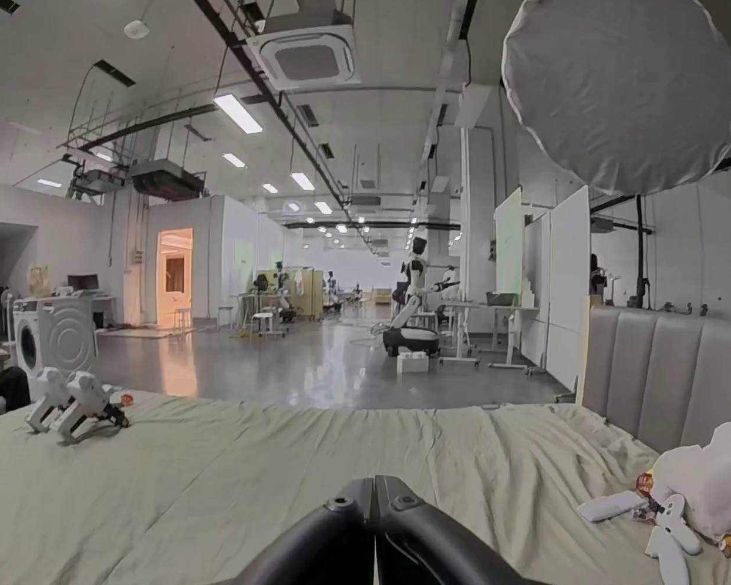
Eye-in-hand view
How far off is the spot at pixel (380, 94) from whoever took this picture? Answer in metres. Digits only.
5.97

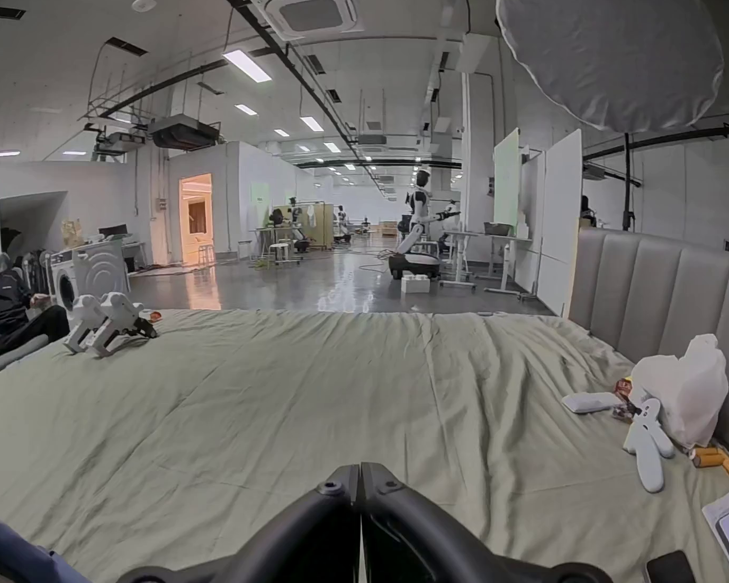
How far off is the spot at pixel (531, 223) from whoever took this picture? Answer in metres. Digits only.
3.34

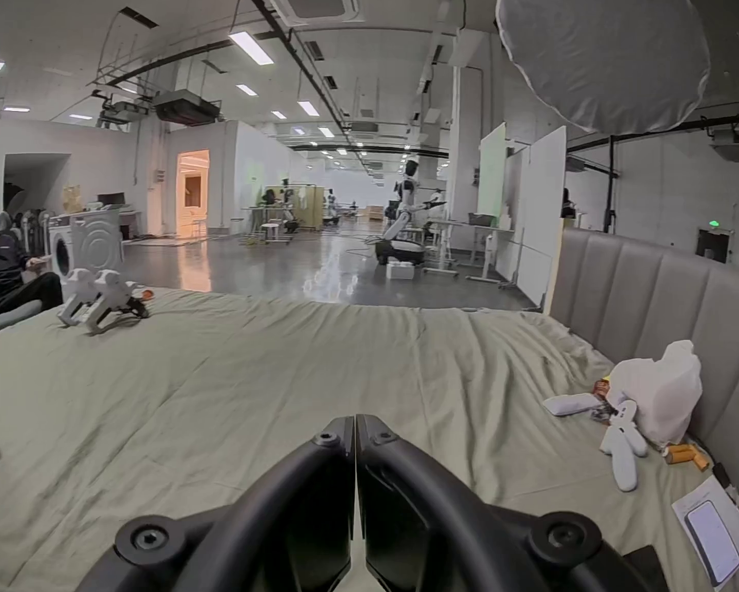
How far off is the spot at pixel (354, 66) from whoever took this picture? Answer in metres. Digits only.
5.71

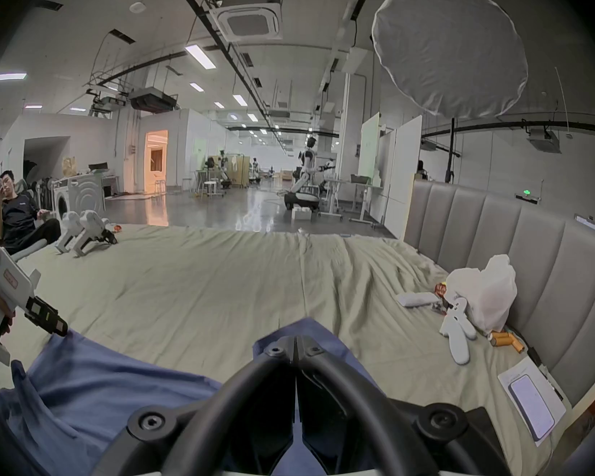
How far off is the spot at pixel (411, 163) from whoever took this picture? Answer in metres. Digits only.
2.34

